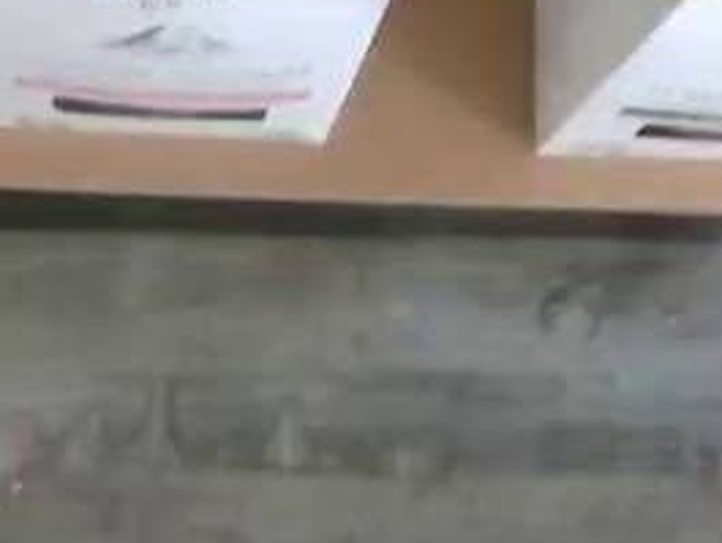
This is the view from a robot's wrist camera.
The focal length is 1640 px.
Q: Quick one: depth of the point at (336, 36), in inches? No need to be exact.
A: around 19 inches
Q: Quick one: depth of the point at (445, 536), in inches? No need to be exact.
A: around 25 inches
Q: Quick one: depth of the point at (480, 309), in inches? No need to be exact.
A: around 26 inches
